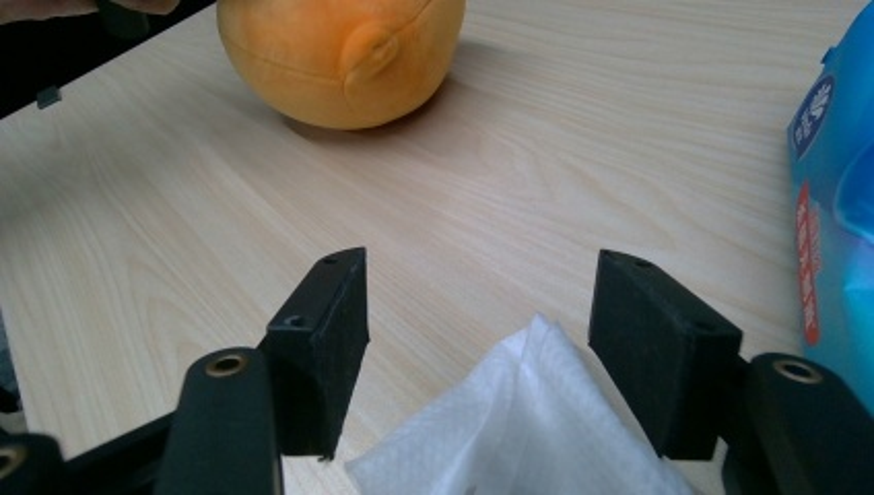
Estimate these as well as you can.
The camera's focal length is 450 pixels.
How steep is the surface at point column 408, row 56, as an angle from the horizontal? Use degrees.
82°
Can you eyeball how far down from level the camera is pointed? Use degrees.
48°
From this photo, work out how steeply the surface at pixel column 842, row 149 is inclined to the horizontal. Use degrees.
65°
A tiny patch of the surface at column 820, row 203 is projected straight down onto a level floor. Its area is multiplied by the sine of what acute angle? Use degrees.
1°
